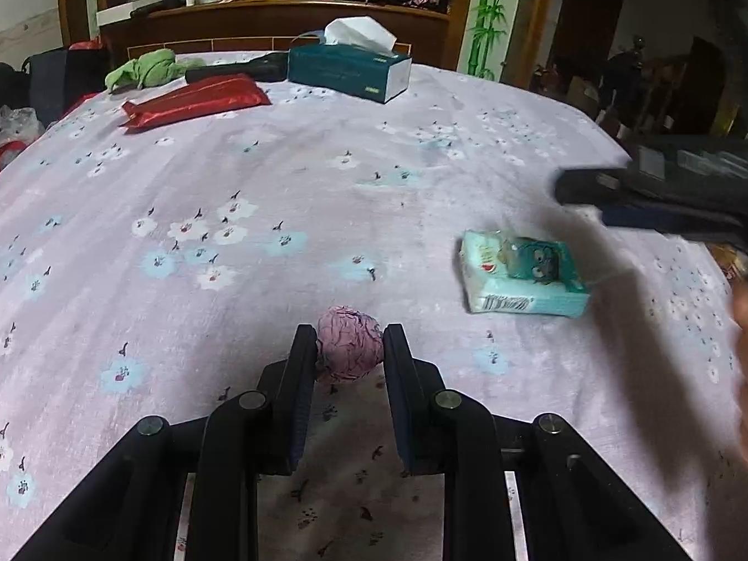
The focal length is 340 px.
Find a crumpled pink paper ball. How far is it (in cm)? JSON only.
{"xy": [351, 351], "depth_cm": 11.0}
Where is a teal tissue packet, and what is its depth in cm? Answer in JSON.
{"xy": [523, 273], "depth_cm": 17.4}
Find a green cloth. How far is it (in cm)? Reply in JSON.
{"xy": [142, 69], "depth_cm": 38.8}
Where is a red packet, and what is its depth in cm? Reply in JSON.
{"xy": [198, 98], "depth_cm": 33.4}
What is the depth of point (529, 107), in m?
0.483
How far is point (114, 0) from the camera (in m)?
0.776
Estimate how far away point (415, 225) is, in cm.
22.6
